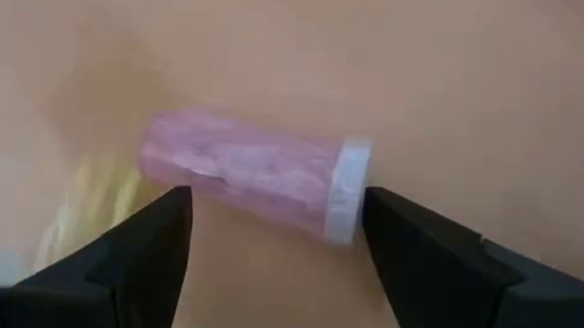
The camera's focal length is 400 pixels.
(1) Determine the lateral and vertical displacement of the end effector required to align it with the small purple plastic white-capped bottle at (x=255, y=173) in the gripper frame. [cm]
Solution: 0.9 cm to the left, 0.9 cm up
